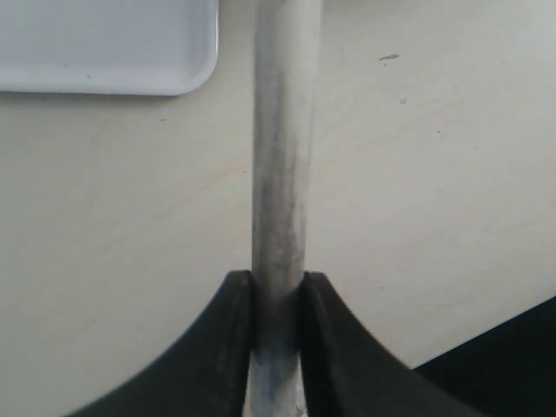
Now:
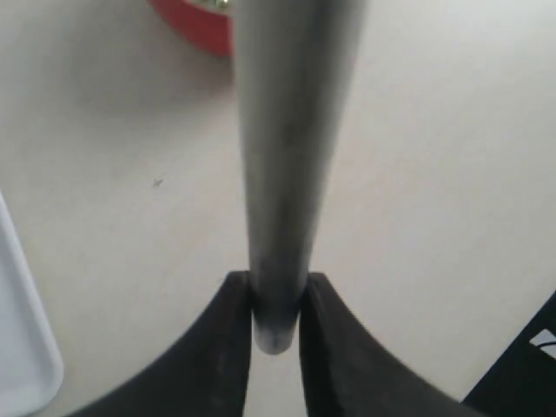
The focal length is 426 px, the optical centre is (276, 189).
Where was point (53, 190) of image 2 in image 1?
out of view
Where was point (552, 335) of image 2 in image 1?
out of view
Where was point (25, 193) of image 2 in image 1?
out of view
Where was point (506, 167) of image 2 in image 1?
out of view
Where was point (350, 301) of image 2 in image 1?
[533, 112]
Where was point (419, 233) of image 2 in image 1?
out of view
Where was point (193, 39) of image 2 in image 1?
out of view
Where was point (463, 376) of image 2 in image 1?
out of view
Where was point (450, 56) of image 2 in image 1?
out of view
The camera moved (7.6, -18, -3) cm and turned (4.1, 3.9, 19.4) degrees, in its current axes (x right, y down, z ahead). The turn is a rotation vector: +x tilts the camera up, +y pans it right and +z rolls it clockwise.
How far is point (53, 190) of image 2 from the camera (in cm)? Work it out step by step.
Same point in image 1: out of view, so can't triangulate
Estimated depth ≈ 32.9 cm
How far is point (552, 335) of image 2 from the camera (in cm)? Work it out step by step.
Same point in image 1: out of view, so can't triangulate
Estimated depth ≈ 37.8 cm
